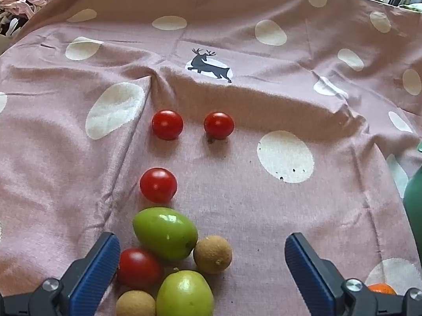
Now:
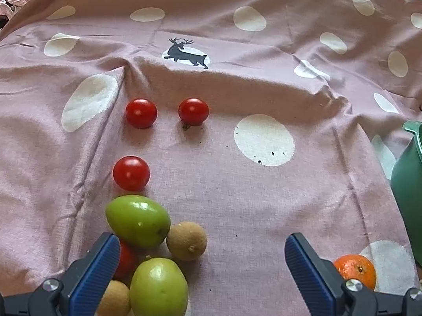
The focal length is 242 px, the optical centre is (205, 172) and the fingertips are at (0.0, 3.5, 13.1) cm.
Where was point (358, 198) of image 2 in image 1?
[372, 217]
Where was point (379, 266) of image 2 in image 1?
[390, 282]
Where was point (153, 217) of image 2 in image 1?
[182, 230]
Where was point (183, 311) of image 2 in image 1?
out of view
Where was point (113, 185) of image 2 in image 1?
[139, 195]
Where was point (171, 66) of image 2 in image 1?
[197, 79]
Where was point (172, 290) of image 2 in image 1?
[201, 302]
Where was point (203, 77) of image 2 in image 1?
[227, 91]
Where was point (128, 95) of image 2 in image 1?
[154, 105]
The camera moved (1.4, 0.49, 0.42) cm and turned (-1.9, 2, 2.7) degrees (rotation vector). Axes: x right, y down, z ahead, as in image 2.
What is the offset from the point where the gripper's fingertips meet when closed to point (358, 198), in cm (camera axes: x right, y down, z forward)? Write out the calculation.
Match in image 1: (372, 217)
Lens distortion: too large to triangulate
Depth ~ 19.9 cm
Right of the camera ~ 14.8 cm
Down from the camera ~ 2.6 cm
From the fingertips = (right, down, depth) - fingertips = (14.8, 2.6, 19.9) - (0.0, 3.5, 13.1) = (14.8, -0.9, 6.8) cm
Would the fingertips close on that exact spot? no
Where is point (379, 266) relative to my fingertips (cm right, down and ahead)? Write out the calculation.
Match in image 1: (390, 282)
Lens distortion: too large to triangulate
Depth ~ 15.9 cm
Right of the camera ~ 15.3 cm
Down from the camera ~ 8.3 cm
From the fingertips = (right, down, depth) - fingertips = (15.3, 8.3, 15.9) - (0.0, 3.5, 13.1) = (15.3, 4.8, 2.8) cm
Would the fingertips close on that exact spot? no
